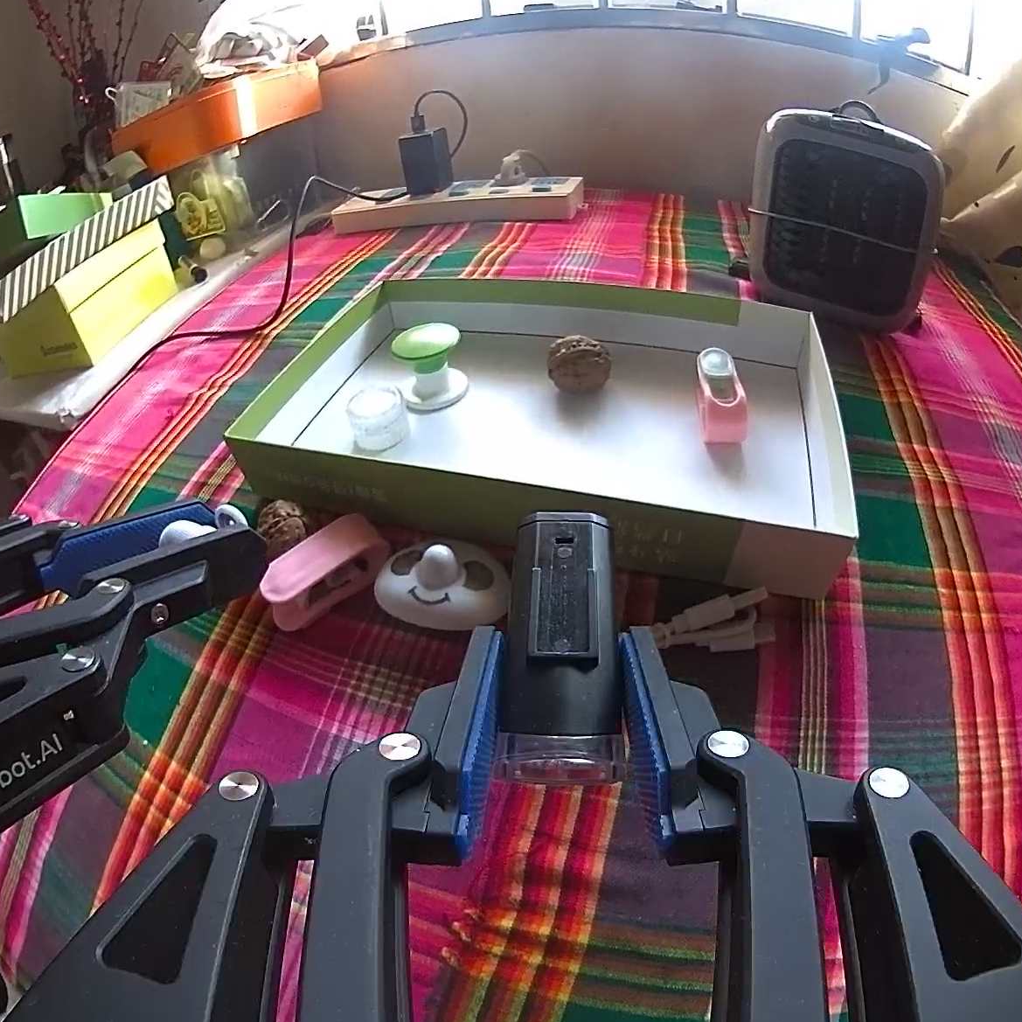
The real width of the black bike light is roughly 2 cm.
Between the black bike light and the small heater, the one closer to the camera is the black bike light.
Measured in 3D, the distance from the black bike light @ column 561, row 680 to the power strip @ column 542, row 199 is 45 cm.
